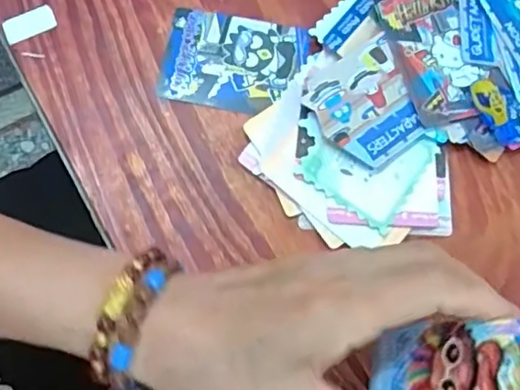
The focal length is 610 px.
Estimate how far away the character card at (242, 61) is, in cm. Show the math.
Edge pixels: (168, 36), (306, 60)
Real span ≈ 8.8 cm
Apparent span = √((306 - 168)² + (60 - 36)²) = 140 px
Depth = focal length · real span / apparent span = 610 · 8.8 / 140 = 38.3 cm
